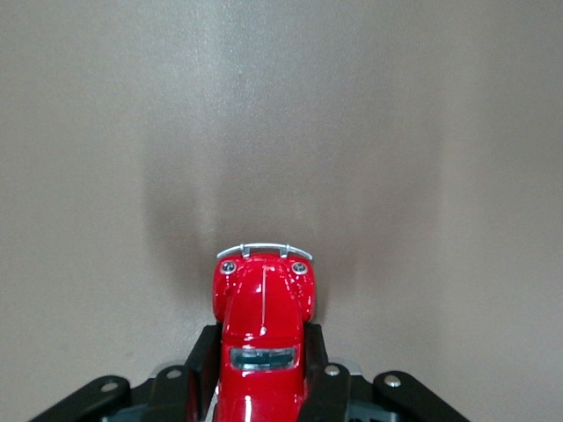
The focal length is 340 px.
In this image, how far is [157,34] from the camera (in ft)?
0.492

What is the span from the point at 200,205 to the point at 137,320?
0.063 m

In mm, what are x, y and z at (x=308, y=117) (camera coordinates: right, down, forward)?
(11, -45, 156)

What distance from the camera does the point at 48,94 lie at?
151mm

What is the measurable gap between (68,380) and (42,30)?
16.1 centimetres

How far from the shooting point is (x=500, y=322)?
169mm

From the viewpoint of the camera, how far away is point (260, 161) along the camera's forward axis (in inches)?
6.19

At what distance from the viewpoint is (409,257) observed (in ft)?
0.538

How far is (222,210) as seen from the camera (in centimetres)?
15.9

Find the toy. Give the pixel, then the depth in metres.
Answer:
[262,338], 0.127 metres

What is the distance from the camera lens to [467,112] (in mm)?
159

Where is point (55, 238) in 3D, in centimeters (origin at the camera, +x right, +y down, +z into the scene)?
(-10.6, 1.1, 15.7)

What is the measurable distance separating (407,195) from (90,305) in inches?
6.26

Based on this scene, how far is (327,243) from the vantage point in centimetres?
16.2

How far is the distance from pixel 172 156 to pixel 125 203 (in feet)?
0.102
